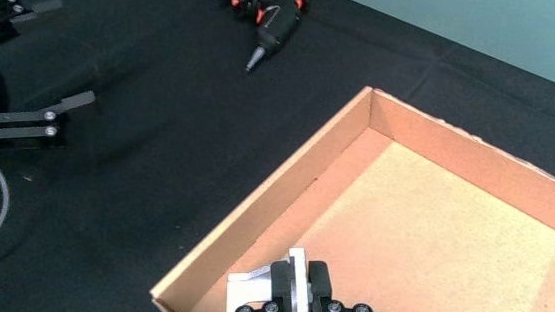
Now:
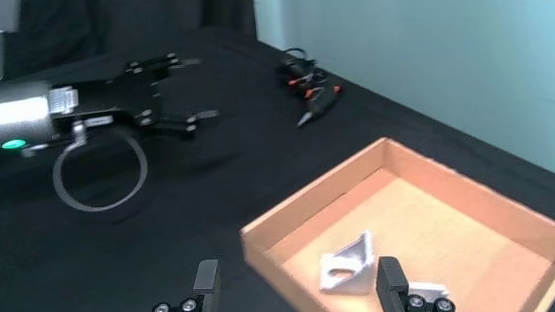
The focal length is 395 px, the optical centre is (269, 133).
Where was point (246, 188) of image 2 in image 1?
[172, 185]
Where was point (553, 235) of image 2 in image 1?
out of view
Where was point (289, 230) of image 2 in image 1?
[233, 259]
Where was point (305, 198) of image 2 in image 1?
[251, 212]
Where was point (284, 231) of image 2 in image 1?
[225, 264]
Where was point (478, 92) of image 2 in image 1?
out of view
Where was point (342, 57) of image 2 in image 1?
out of view
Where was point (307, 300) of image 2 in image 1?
out of view
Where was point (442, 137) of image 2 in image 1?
[453, 65]
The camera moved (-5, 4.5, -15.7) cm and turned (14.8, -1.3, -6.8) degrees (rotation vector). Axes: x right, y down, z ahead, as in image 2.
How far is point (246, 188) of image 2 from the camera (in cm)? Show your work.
Same point in image 1: (172, 185)
Lens distortion: small
Without the rotation = (172, 185) rotated by (-14.8, 1.3, 6.8) degrees = (163, 282)
Shift in y = 282 - 188 = 94 px
Pixels from centre = 282 - 133 = 149 px
Depth = (focal length * move down - pixels from centre * move ahead) / shift = (395 * 4.5 - 149 * (-15.7)) / 94 = (1777.5 - (-2339.3)) / 94 = 4116.8 / 94 = 43.8 cm
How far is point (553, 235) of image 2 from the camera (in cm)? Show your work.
Same point in image 1: out of view, so can't triangulate
Estimated depth ~ 33.5 cm
